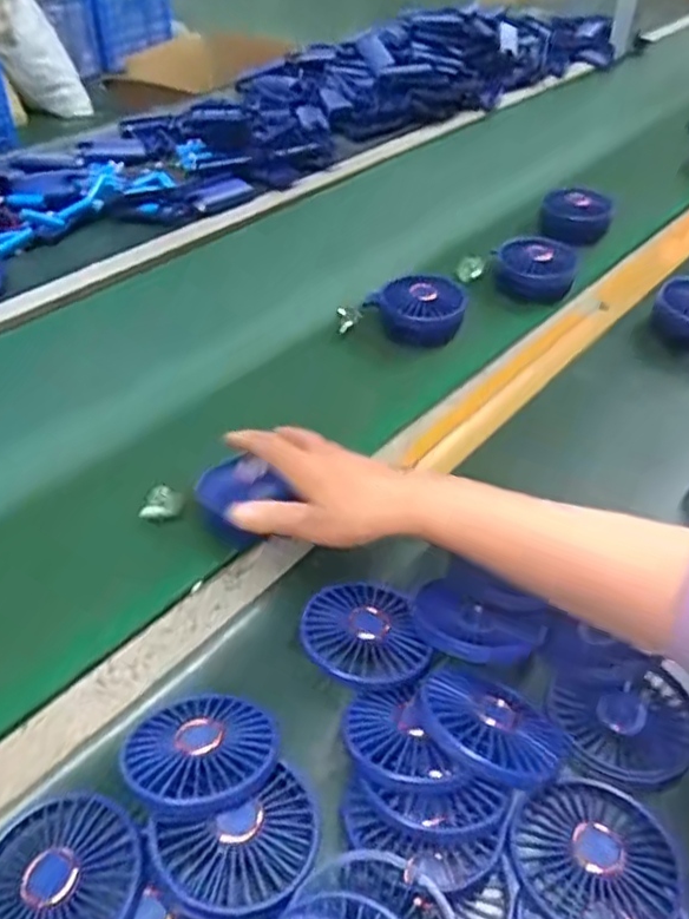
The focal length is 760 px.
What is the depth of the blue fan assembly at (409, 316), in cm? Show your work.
Edges: (364, 305), (467, 305)
Physical span ≈ 10.7 cm
Apparent span = 467 - 364 = 103 px
Depth = focal length · physical span / apparent span = 760 · 10.7 / 103 = 79.0 cm
